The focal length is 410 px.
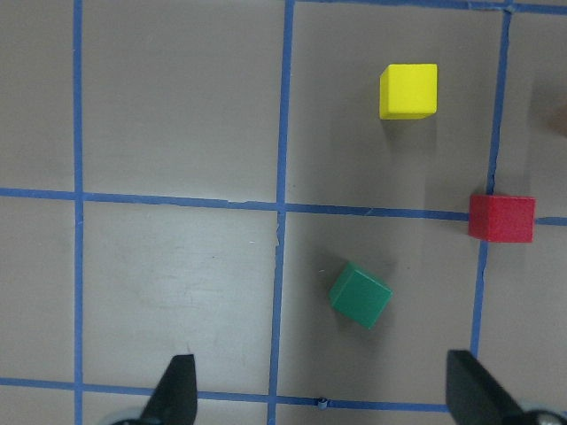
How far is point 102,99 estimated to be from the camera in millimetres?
480

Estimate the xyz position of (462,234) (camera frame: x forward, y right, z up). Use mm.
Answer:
(488, 209, -24)

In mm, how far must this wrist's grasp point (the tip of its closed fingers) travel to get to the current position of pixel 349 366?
373

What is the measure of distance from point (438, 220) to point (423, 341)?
0.148m

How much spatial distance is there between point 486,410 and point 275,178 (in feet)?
1.275

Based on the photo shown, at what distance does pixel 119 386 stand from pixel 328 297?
0.932ft

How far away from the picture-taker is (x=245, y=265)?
0.495 metres

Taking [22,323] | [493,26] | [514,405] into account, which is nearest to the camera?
[514,405]

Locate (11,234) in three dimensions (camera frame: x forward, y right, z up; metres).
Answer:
(0.496, -0.332, -0.024)

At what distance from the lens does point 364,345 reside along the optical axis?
50.2 cm

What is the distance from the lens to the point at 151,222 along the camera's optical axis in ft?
1.616

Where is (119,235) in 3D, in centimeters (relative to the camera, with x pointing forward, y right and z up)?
(49.5, -20.1, -2.6)

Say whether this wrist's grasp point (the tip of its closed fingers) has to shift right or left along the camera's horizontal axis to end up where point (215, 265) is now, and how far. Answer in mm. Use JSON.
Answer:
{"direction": "left", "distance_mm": 97}

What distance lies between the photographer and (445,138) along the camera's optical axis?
1.566ft

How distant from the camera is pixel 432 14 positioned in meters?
0.465

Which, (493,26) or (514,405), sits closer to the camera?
(514,405)

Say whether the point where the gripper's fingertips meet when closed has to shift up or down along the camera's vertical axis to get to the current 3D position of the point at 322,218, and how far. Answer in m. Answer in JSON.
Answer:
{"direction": "up", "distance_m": 0.053}

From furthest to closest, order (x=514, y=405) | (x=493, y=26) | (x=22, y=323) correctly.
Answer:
1. (x=22, y=323)
2. (x=493, y=26)
3. (x=514, y=405)

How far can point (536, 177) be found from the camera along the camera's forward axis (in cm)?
48.0

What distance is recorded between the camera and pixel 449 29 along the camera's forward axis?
0.466 meters

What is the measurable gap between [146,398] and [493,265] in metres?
0.456

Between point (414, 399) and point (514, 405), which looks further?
point (414, 399)

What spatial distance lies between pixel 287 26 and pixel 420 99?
17.3 cm

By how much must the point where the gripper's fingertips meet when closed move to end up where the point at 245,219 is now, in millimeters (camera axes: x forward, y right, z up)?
(330, -60, 52)

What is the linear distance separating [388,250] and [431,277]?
0.062 meters

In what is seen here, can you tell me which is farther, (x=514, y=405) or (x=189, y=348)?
(x=189, y=348)

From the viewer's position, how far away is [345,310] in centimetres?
44.5
